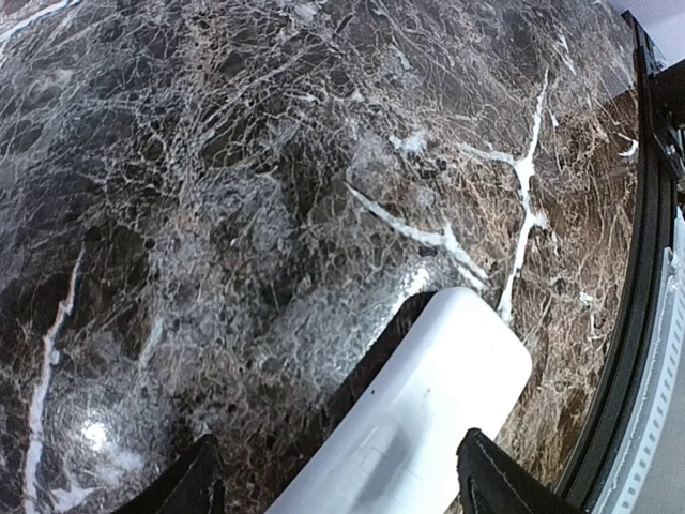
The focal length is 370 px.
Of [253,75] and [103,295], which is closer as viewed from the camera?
[103,295]

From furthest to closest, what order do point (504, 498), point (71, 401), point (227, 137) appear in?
point (227, 137) > point (71, 401) > point (504, 498)

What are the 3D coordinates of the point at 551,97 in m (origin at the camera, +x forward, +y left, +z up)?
(0.191, -0.139, 0.102)

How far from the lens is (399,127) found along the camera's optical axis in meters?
0.146

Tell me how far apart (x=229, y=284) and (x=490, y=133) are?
14.0 centimetres

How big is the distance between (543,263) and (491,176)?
0.166ft

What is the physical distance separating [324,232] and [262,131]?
44 mm

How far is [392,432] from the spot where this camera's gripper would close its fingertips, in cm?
2.1

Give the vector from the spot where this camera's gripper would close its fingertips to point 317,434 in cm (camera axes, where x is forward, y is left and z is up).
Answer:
(2.4, 0.8, -0.6)

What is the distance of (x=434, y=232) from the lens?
0.143 m

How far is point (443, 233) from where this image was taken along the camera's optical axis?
14.4cm

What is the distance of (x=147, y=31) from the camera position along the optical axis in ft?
0.388

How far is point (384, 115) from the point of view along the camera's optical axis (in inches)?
5.71

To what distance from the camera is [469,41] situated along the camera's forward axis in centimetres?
17.4

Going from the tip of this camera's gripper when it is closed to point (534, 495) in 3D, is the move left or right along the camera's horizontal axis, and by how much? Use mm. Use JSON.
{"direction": "right", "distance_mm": 39}

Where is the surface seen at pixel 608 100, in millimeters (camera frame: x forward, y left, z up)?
(224, -227, 130)

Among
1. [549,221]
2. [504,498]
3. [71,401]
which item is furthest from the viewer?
[549,221]

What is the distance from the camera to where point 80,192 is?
10.3 centimetres

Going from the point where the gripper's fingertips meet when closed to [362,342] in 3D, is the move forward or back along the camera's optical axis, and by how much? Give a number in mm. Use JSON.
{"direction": "forward", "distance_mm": 34}

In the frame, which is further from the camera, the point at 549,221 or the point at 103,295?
the point at 549,221

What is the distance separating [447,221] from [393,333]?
0.170 feet

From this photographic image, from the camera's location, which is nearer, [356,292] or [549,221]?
[356,292]

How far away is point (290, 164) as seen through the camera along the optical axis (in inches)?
5.06

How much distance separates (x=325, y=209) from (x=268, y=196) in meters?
0.021

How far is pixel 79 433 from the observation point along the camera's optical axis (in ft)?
0.298

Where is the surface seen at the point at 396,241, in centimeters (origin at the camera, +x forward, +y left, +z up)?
(13.7, -2.4, 0.6)

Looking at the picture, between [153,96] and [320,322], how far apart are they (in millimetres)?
103
